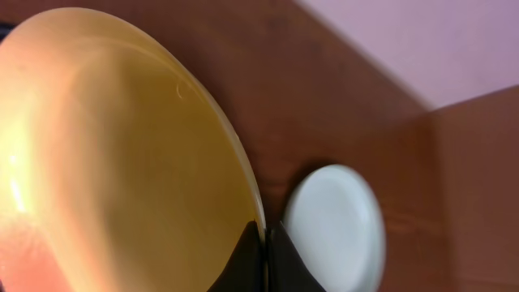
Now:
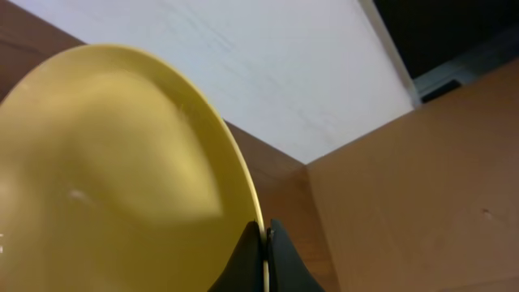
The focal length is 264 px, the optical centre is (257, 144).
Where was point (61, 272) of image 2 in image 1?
[196, 131]
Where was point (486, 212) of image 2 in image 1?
out of view
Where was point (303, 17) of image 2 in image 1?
out of view
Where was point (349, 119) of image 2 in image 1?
out of view
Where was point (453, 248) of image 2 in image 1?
out of view
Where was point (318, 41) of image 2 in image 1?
out of view
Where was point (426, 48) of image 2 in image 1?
out of view
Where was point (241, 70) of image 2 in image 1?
out of view
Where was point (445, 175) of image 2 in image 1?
out of view
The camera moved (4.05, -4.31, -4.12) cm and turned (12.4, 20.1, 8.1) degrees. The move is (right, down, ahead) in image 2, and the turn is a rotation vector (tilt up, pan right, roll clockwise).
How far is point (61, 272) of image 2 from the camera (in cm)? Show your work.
Match in image 1: (196, 131)
Lens distortion: small
With the camera's turn undone = (196, 131) rotated by (-12.4, -20.1, -8.1) degrees = (85, 210)
Disparity in y = 210 - 272 = -62 px
Pixels from centre = 210 - 144 = 66 px
Depth = (focal length * move down - pixels from centre * move ahead) / disparity = (264 * (-4.31) - 66 * (-4.12)) / (-62) = (-1137.84 - (-271.92)) / (-62) = -865.92 / (-62) = 14.0 cm
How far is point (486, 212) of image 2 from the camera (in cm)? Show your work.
Match in image 1: out of view, so can't triangulate
Estimated depth: about 52.2 cm
